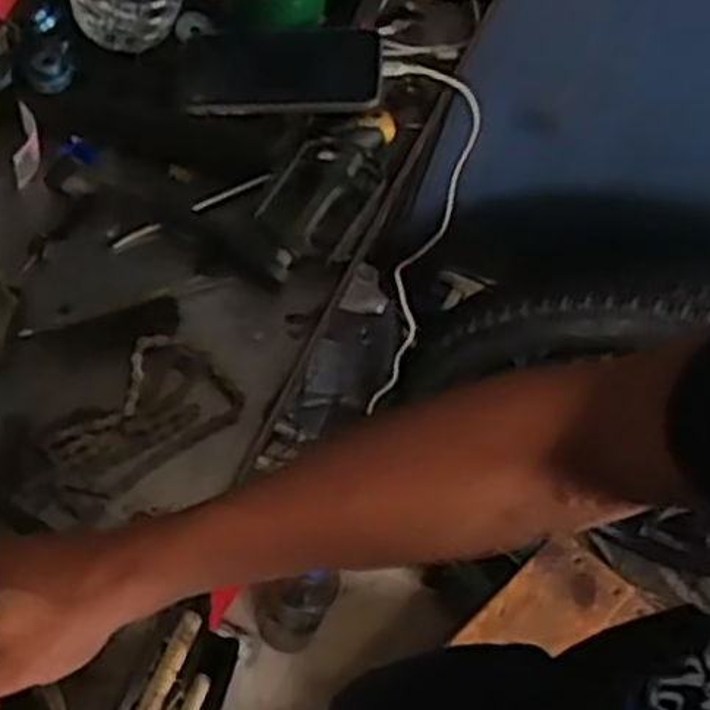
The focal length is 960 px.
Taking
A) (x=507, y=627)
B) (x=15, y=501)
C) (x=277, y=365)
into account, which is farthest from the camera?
(x=507, y=627)

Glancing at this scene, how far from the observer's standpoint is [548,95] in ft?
3.651

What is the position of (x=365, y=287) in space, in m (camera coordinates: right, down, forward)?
(0.005, -0.085, 1.280)

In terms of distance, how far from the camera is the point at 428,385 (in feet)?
4.103

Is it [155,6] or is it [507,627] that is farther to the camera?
[507,627]

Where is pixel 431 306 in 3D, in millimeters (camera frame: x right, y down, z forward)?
(102, -69, 1512)

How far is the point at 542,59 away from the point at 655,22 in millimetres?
104

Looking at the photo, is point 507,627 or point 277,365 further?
point 507,627

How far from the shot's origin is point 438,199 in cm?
124.3

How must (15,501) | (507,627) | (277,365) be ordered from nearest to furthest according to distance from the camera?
(15,501)
(277,365)
(507,627)

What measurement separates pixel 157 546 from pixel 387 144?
1.454 feet

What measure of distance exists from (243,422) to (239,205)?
0.170 meters

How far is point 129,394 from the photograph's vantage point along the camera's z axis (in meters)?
0.656

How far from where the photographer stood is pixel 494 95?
1.109 meters

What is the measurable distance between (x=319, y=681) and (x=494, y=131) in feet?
2.628

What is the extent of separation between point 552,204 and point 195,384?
0.694 metres

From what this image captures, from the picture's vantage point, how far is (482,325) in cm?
119.6

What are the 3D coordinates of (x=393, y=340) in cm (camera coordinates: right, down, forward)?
(4.2, -1.7, 135.0)

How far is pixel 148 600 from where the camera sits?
453mm

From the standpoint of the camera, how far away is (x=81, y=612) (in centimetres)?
44.5

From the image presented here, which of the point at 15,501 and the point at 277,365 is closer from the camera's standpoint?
the point at 15,501

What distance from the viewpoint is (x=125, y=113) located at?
73.2 centimetres

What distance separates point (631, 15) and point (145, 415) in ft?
2.144
